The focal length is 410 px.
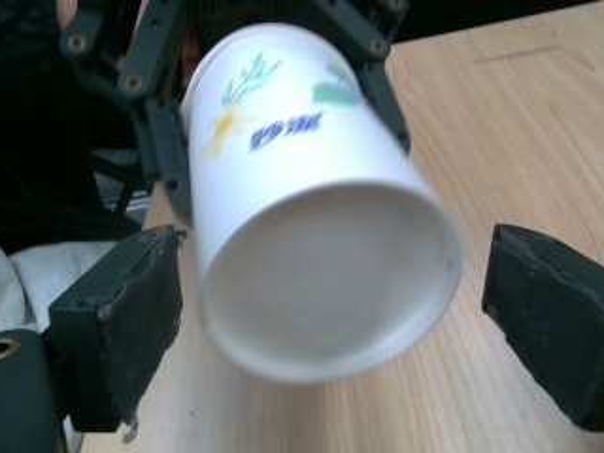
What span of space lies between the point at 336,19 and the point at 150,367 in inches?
5.08

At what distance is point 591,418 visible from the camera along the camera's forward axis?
66 mm

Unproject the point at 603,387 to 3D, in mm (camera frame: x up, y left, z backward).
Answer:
(-25, -47, -63)

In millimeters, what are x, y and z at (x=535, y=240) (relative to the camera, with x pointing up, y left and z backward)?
(-3, -46, -80)

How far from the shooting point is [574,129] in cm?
31.3

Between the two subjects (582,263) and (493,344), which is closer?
(582,263)

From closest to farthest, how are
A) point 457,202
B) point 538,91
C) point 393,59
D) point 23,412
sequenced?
point 23,412 < point 457,202 < point 538,91 < point 393,59

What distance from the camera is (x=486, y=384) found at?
204 mm

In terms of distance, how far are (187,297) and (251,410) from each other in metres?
0.092

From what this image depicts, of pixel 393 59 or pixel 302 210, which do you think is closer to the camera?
pixel 302 210

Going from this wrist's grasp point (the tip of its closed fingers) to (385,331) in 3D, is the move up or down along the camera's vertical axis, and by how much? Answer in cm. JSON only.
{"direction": "down", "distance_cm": 1.9}

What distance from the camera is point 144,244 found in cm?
8.6

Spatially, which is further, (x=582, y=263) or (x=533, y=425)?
(x=533, y=425)

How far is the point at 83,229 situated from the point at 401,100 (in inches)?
11.87

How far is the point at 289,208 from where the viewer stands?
7.6 centimetres

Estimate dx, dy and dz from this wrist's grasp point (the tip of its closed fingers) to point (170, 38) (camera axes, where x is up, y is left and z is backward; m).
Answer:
(0.070, 0.053, -0.026)

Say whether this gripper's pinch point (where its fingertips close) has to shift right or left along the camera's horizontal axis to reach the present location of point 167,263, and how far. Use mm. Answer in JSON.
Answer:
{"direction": "left", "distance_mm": 37}

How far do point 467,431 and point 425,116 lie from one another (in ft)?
0.836

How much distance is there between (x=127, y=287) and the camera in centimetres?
7.1

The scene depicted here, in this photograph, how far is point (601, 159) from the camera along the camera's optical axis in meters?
0.288

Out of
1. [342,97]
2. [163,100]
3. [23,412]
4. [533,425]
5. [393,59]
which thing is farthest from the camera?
[393,59]

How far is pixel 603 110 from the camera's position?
322 mm

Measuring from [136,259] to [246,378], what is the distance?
16.8 centimetres

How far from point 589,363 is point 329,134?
6.0 cm

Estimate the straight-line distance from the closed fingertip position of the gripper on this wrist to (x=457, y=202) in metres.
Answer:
0.200

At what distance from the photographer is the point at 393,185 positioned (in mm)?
78

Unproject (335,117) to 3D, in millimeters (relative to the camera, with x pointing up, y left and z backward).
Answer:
(24, -7, -90)
